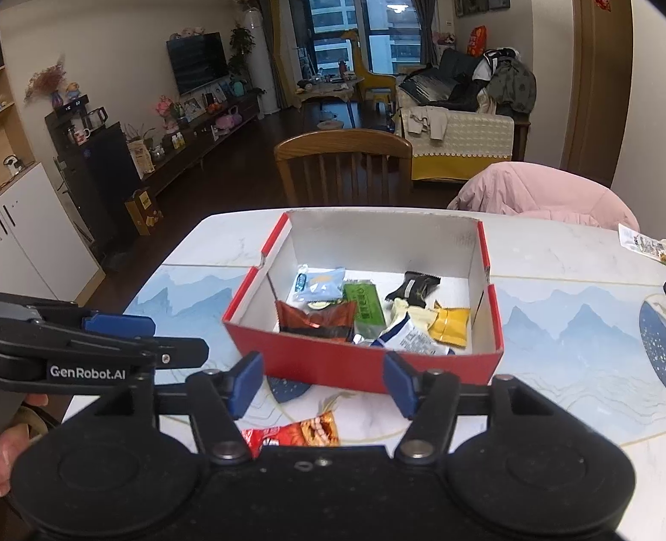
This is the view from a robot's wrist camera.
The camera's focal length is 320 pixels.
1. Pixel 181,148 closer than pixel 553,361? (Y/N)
N
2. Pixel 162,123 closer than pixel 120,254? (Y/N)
N
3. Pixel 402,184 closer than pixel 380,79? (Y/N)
Y
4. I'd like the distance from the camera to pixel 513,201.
around 70 cm
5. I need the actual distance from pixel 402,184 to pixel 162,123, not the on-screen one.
around 287 cm
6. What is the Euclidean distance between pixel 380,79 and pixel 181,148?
around 292 cm
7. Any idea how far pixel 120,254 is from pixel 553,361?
around 255 cm
